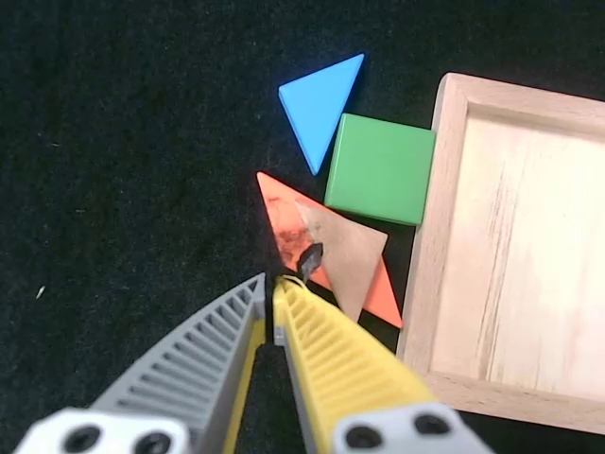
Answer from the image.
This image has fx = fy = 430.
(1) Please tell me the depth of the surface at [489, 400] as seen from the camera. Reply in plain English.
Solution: Somewhere near 148 mm.
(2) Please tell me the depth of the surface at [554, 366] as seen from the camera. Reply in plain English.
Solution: Somewhere near 155 mm.
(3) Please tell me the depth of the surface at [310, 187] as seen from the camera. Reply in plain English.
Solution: Somewhere near 158 mm.
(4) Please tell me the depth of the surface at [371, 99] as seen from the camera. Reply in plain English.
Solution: Somewhere near 161 mm.
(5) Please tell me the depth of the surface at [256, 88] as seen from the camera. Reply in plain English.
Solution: Somewhere near 159 mm.
